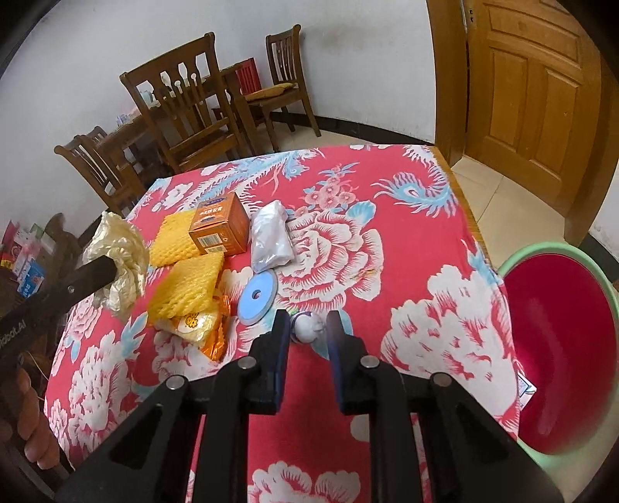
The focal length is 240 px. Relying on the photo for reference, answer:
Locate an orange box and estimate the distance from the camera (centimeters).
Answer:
(221,224), 20.2 centimeters

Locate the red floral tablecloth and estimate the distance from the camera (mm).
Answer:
[406, 271], 179 mm

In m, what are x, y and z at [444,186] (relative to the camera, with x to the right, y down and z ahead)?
(0.154, -0.079, 0.228)

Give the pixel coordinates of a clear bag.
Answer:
[271, 240]

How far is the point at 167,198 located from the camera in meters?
0.371

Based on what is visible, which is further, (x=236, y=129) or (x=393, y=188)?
(x=236, y=129)

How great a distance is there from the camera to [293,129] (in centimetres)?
186.7

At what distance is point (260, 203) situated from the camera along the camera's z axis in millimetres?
283

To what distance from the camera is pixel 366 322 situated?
16.1 centimetres

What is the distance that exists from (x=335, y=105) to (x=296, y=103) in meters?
0.423

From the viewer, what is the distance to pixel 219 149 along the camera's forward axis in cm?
99.4

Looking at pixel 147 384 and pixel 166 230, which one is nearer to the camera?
pixel 147 384

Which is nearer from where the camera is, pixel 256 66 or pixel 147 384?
pixel 147 384

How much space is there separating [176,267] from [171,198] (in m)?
0.227

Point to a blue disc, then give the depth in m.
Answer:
(257, 296), 0.194 m

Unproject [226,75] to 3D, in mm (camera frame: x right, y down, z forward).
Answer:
(-412, -925, 905)

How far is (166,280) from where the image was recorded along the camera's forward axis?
18.7cm

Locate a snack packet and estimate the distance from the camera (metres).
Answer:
[197,329], 0.161 metres

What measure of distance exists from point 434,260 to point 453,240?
0.106 feet

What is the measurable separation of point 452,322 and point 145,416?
0.589ft

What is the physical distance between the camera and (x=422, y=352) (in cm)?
13.6

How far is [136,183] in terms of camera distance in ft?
3.063
